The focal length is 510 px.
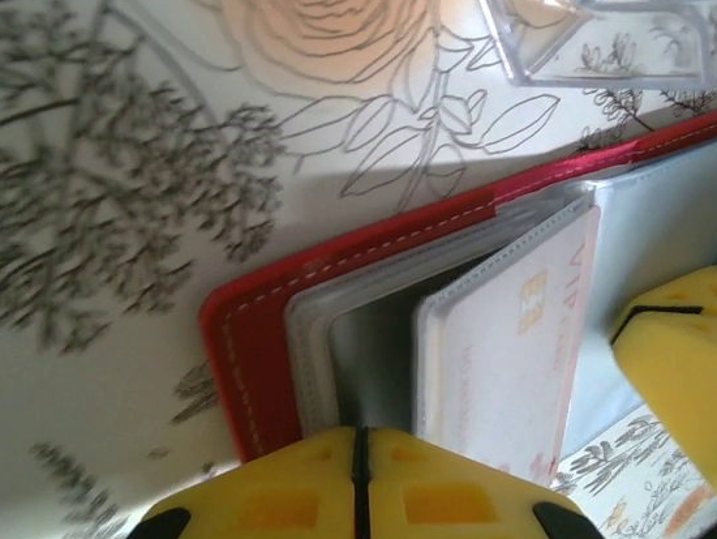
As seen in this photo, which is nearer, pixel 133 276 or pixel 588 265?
pixel 133 276

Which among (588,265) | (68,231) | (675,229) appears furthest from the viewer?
(675,229)

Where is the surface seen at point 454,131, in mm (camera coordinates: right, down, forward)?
(17, -24, 89)

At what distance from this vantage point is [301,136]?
0.245 ft

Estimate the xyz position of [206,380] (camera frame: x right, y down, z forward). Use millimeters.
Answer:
(-25, 18, 84)

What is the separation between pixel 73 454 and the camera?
0.251 ft

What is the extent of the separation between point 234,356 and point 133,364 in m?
0.01

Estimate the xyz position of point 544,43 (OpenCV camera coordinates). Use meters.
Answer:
(0.034, -0.041, 0.092)

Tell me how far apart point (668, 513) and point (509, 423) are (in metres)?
0.24

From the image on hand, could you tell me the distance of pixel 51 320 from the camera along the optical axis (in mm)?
67

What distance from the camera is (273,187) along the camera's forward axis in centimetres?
7.6

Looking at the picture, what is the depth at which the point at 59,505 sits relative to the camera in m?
0.08

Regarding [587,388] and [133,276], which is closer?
[133,276]

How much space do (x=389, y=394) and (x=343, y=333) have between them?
18mm

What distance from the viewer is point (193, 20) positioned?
0.199 ft

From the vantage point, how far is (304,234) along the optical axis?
0.08 metres

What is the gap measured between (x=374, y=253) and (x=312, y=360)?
2.1cm

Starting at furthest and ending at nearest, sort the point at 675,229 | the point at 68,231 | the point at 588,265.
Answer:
the point at 675,229
the point at 588,265
the point at 68,231

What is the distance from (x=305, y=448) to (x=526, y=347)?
5.1 cm

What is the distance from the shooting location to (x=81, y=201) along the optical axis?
0.06m

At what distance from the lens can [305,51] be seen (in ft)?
0.23

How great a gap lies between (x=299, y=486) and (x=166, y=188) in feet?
0.14
